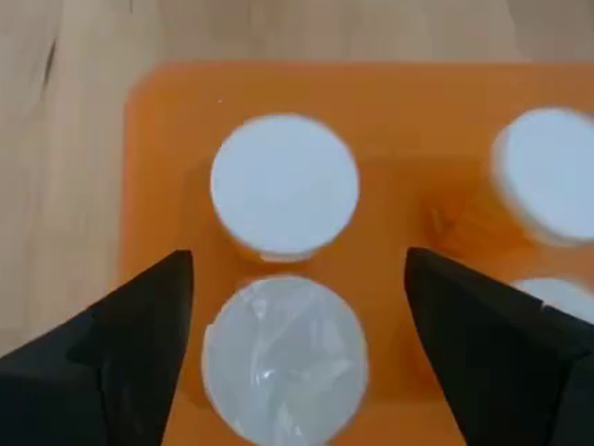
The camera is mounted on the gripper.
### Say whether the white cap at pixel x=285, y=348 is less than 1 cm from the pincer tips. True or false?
false

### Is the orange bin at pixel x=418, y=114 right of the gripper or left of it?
right

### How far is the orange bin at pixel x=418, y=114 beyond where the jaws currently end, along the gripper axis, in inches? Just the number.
5

